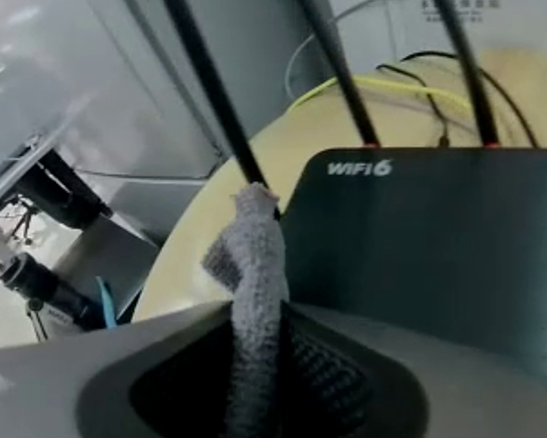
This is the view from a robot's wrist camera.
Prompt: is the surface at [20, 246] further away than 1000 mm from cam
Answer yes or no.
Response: yes

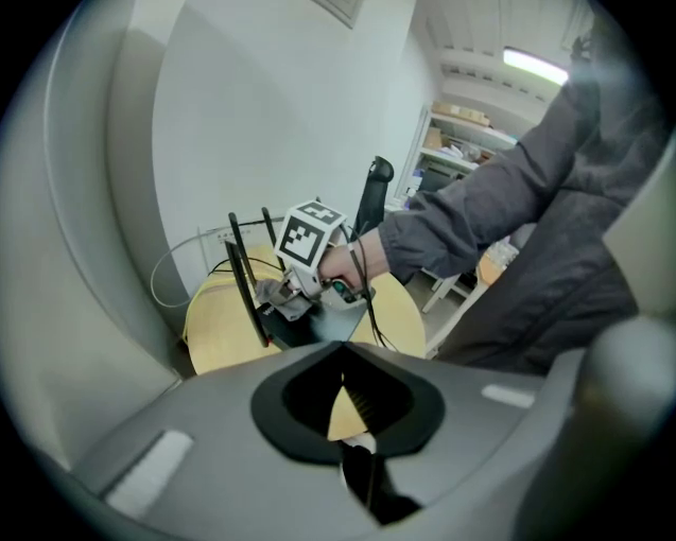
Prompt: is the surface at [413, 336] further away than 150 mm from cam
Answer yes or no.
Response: yes

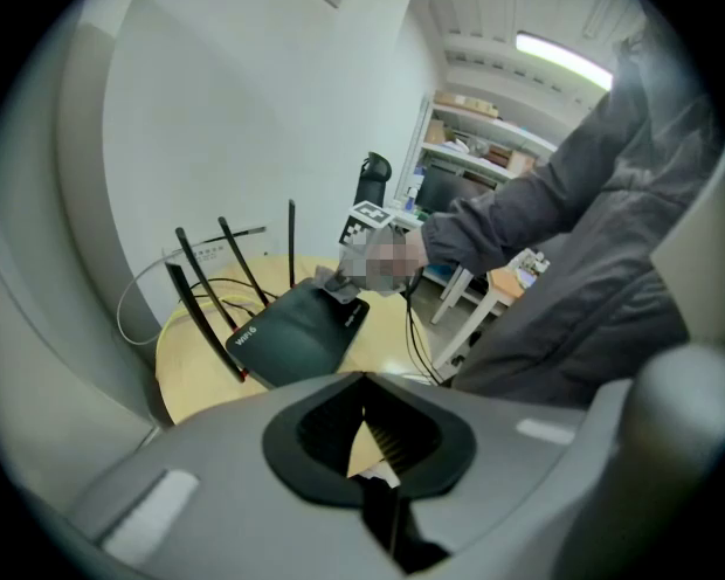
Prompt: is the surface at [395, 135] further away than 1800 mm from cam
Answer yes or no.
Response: no

